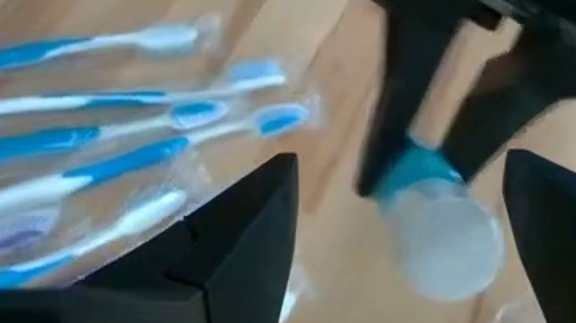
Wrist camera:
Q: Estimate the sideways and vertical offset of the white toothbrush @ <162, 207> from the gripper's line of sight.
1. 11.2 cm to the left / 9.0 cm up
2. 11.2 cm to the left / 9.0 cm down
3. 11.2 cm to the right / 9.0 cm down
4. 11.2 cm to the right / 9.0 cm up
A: 2. 11.2 cm to the left / 9.0 cm down
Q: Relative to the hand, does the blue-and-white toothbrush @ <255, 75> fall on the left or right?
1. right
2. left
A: 2. left
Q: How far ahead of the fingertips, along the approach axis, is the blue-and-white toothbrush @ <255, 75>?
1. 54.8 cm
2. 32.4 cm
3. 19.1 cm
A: 3. 19.1 cm
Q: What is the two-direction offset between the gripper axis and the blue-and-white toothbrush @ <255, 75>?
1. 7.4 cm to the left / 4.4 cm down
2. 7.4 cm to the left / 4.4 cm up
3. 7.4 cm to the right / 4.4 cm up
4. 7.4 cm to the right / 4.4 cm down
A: 1. 7.4 cm to the left / 4.4 cm down
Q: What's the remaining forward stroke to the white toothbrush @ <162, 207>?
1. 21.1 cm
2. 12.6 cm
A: 2. 12.6 cm
